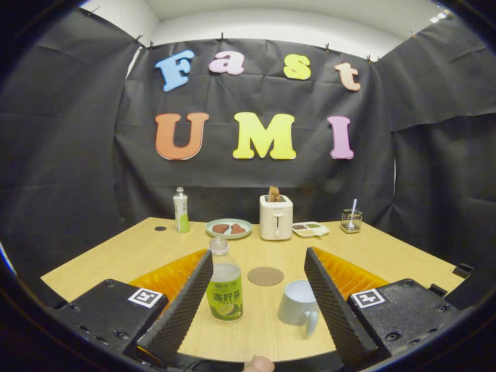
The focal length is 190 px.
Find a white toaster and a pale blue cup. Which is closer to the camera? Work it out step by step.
White toaster: pixel (276, 216), depth ≈ 67.3 cm
Pale blue cup: pixel (300, 307), depth ≈ 22.0 cm
Comparison: 22.0 < 67.3
Closer to the camera: pale blue cup
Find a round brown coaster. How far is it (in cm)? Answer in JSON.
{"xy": [265, 276], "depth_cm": 40.5}
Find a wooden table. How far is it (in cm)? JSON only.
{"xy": [403, 258], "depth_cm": 40.8}
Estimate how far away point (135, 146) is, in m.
0.857
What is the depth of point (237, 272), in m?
0.224
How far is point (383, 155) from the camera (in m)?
1.046
